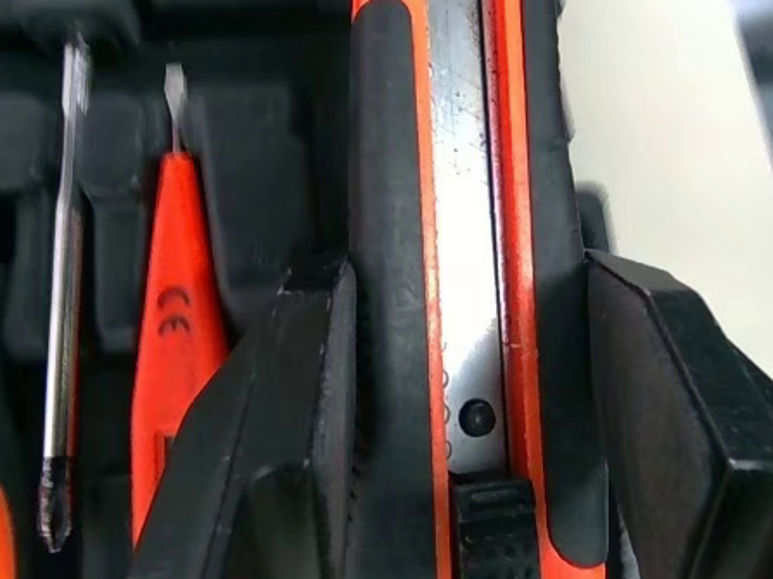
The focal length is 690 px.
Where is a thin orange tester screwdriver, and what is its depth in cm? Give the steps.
Location: (182, 343)
Edge pixels: (146, 303), (218, 310)
Apparent size = sqrt((218 - 146)^2 + (310 - 303)^2) = 72 px
Actual size: about 1.2 cm
Depth = focal length * actual size / apparent size = 690 * 1.2 / 72 = 11.5 cm
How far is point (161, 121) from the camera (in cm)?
12.8
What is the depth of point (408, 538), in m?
0.087
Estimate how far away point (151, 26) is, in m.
0.144
